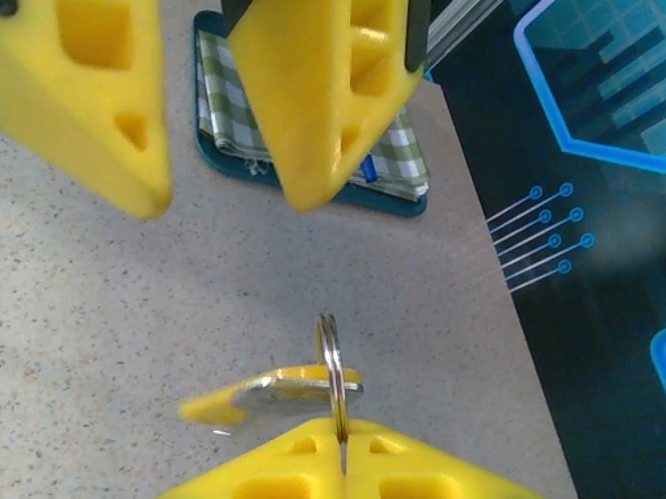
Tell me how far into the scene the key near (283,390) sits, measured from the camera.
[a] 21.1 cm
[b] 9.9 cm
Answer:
[b] 9.9 cm
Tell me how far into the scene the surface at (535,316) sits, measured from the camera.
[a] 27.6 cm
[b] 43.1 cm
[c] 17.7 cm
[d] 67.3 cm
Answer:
[d] 67.3 cm
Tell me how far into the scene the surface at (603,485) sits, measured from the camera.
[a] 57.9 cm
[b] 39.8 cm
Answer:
[a] 57.9 cm
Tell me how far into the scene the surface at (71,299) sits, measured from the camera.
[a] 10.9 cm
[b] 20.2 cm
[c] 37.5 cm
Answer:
[c] 37.5 cm
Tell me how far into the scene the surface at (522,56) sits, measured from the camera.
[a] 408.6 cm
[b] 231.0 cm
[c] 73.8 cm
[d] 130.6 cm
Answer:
[c] 73.8 cm
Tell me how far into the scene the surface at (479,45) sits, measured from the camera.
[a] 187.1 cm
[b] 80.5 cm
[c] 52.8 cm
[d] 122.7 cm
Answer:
[b] 80.5 cm
